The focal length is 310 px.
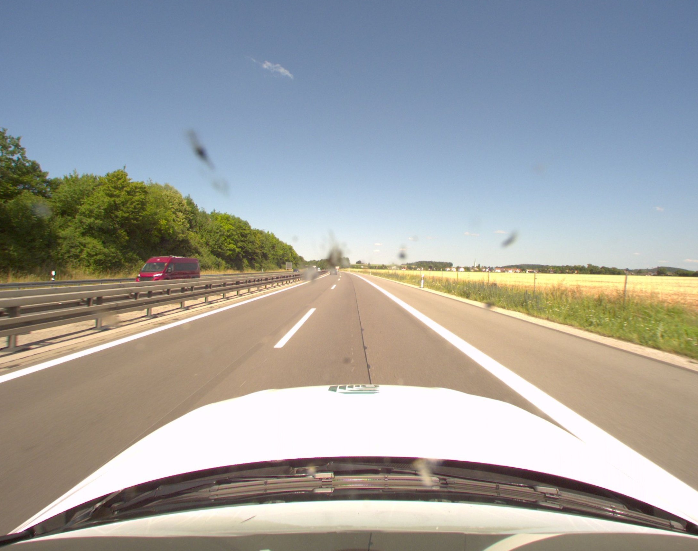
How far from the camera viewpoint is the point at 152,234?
1663 inches

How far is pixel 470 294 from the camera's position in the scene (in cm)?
1604

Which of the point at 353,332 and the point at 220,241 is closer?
the point at 353,332

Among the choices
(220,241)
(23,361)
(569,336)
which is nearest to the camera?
(23,361)

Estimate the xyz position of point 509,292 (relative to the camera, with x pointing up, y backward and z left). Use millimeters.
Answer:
(-747, -13594, -6985)

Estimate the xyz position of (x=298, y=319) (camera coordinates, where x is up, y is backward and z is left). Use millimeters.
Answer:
(-1320, -9585, 1519)

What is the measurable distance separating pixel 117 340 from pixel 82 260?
29.0m

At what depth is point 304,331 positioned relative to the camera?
25.2ft

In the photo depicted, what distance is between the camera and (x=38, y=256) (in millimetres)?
24708

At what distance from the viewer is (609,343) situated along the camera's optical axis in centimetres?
620

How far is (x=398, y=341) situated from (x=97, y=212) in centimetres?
3449

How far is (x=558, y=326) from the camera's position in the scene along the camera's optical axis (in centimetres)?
807

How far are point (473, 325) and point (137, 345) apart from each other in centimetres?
773

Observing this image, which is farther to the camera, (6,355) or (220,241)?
(220,241)

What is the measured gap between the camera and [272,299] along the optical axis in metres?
16.0

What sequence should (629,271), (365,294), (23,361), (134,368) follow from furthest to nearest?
1. (365,294)
2. (629,271)
3. (23,361)
4. (134,368)

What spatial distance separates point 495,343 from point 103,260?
35.7 m

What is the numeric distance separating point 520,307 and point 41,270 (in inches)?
1318

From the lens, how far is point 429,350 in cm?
581

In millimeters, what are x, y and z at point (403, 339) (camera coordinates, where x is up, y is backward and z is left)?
(-1328, -6600, -1150)

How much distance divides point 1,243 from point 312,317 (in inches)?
1059

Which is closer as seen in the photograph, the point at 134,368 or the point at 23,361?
the point at 134,368

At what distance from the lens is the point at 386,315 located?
394 inches
